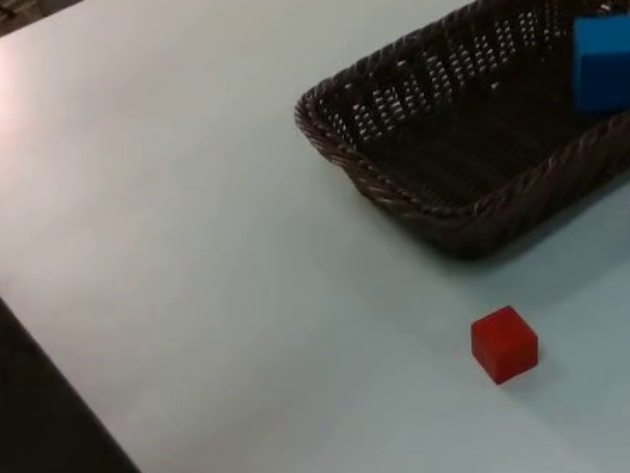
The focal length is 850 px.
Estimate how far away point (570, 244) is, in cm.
57.6
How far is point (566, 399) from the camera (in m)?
0.489
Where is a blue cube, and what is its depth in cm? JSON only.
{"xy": [612, 45], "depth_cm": 61.2}
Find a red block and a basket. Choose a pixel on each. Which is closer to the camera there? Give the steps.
Red block: pixel (505, 343), depth ≈ 48.9 cm
Basket: pixel (455, 128), depth ≈ 66.2 cm
Depths: 48.9 < 66.2
Closer: red block
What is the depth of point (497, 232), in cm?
54.5
